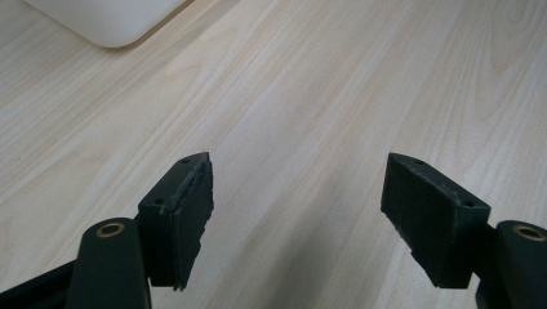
Out of the spot at pixel x=199, y=173 and the spot at pixel x=106, y=210, closest to the camera is the spot at pixel x=199, y=173.
Judging by eye, the spot at pixel x=492, y=265 is 6 centimetres from the camera.
Relative to the camera, the spot at pixel x=459, y=77 sits at a depth of 18 centimetres.
A string stretched from the spot at pixel x=484, y=247 to the spot at pixel x=459, y=77 would measure 15 centimetres.
The camera is separated from the spot at pixel x=290, y=23 by 20 centimetres.
